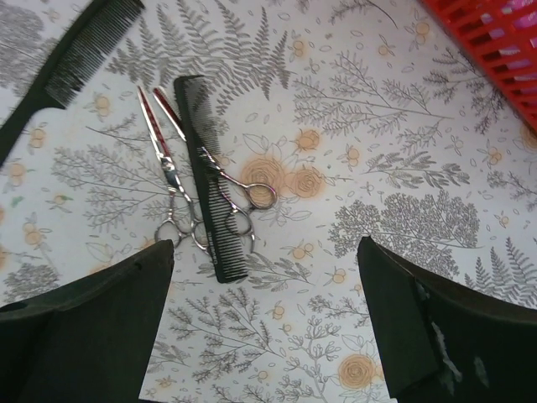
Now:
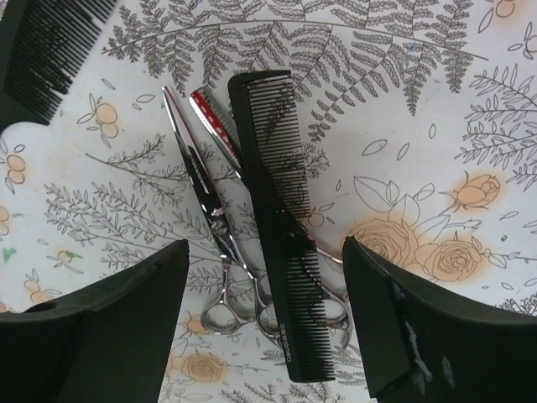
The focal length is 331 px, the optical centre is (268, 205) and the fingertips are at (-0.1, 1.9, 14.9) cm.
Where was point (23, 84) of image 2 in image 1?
[54, 85]
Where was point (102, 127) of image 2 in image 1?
[99, 110]
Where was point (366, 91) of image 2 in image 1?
[243, 89]
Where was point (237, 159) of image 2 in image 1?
[178, 126]
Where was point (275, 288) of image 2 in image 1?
[204, 210]
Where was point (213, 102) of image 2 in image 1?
[165, 95]
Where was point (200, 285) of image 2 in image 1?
[154, 213]
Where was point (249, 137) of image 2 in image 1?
[185, 110]
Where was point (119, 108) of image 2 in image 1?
[111, 99]
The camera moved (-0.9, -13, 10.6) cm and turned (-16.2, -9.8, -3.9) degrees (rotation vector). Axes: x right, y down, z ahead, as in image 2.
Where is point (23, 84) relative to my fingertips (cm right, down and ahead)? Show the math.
In image 1: (54, 85)
Lens distortion: small
Without the rotation = (54, 85) rotated by (16.2, 9.8, 3.9) degrees = (113, -32)
Parallax in y = -32 - 84 = -116 px
Pixels from centre = -32 - 205 = -237 px
Depth = (focal length * move down - pixels from centre * move ahead) / parallax = (331 * (-13) - (-237) * 10.6) / (-116) = (-4303 - (-2512.2)) / (-116) = -1790.8 / (-116) = 15.4 cm
Right of the camera ≈ -11.6 cm
Down from the camera ≈ -5.7 cm
Offset = (right, down, depth) - fingertips = (-11.6, -5.7, 15.4) - (-0.1, 1.9, 14.9) = (-11.5, -7.6, 0.5) cm
Would the fingertips close on that exact spot? no
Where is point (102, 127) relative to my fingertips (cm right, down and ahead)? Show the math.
In image 1: (99, 110)
Lens distortion: small
Without the rotation = (99, 110) rotated by (16.2, 9.8, 3.9) degrees = (159, -3)
Parallax in y = -3 - 127 = -130 px
Pixels from centre = -3 - 205 = -208 px
Depth = (focal length * move down - pixels from centre * move ahead) / parallax = (331 * (-13) - (-208) * 10.6) / (-130) = (-4303 - (-2204.8)) / (-130) = -2098.2 / (-130) = 16.1 cm
Right of the camera = (x - centre x) * depth / focal length = (102 - 268) * 16.1 / 331 = -8.1 cm
Down from the camera = (y - centre y) * depth / focal length = (127 - 205) * 16.1 / 331 = -3.8 cm
Offset = (right, down, depth) - fingertips = (-8.1, -3.8, 16.1) - (-0.1, 1.9, 14.9) = (-8.0, -5.7, 1.2) cm
Would the fingertips close on that exact spot? no
